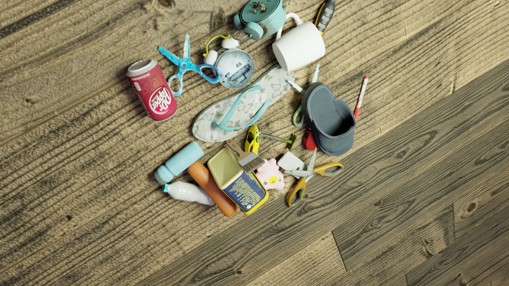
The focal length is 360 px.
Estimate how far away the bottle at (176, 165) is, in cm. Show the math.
Edge pixels: (156, 180), (200, 146)
Actual span parallel to the image plane: about 12.5 cm
Span in pixels = sqrt((200 - 156)^2 + (180 - 146)^2) = 56 px
Distance = focal length * actual span / span in pixels = 360 * 12.5 / 56 = 80.4 cm
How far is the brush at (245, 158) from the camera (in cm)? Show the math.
Edge pixels: (227, 139), (253, 171)
Actual span parallel to the image plane: about 9.1 cm
Span in pixels = sqrt((253 - 227)^2 + (171 - 139)^2) = 41 px
Distance = focal length * actual span / span in pixels = 360 * 9.1 / 41 = 79.9 cm
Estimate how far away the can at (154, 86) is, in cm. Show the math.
Edge pixels: (137, 61), (167, 119)
Actual span parallel to the image plane: about 12.8 cm
Span in pixels = sqrt((167 - 137)^2 + (119 - 61)^2) = 65 px
Distance = focal length * actual span / span in pixels = 360 * 12.8 / 65 = 70.9 cm
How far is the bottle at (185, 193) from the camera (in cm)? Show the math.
Edge pixels: (162, 189), (211, 198)
Actual span parallel to the image plane: about 12.0 cm
Span in pixels = sqrt((211 - 162)^2 + (198 - 189)^2) = 50 px
Distance = focal length * actual span / span in pixels = 360 * 12.0 / 50 = 86.4 cm
